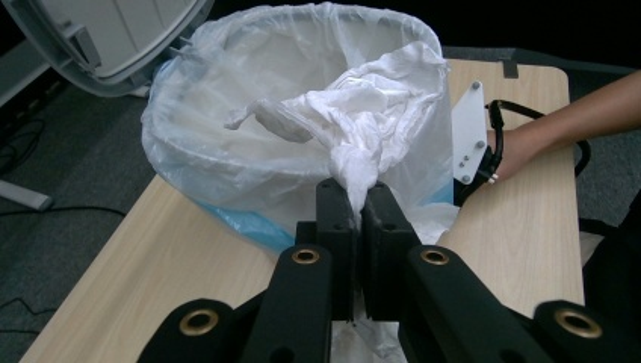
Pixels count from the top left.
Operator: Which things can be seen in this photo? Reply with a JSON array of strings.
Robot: ["gripper", "bin", "plastic liner", "bunched white material", "tabletop", "lid", "person's arm", "cable", "floor"]
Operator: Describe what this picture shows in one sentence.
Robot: A black gripper holds a bunched-up piece of thin white material in front of a bin lined with a plastic bag on a wooden tabletop, while a person's arm reaches in from the right.
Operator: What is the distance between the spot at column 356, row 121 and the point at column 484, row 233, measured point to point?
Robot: Around 34.1 cm, point to point.
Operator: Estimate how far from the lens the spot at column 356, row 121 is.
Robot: About 12.9 cm.
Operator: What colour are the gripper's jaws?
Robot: The gripper's jaws are black.
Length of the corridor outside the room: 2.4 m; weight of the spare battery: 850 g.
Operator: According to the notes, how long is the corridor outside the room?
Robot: 2.4 m
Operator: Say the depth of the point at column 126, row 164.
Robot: Somewhere near 152.4 cm.
